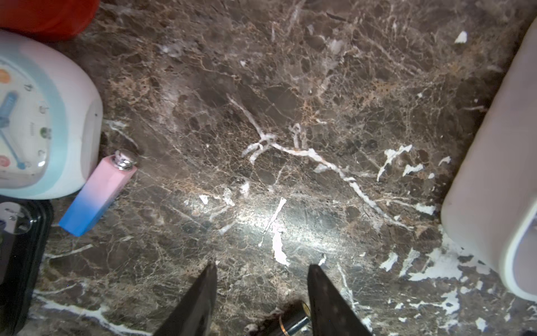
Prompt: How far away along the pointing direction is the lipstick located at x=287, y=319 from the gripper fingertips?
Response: Approximately 5.8 cm.

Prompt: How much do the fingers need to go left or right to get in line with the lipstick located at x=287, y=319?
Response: From here, 2.9 cm to the right.

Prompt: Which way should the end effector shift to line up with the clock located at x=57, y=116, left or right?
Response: Left, as far as I can tell.

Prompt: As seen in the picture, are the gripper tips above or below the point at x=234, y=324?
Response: In the picture, the gripper tips are above the point at x=234, y=324.

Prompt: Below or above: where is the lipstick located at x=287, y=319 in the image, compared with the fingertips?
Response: In the image, the lipstick located at x=287, y=319 is below the fingertips.

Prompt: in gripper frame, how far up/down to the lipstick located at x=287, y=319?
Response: Move 15.7 cm down.

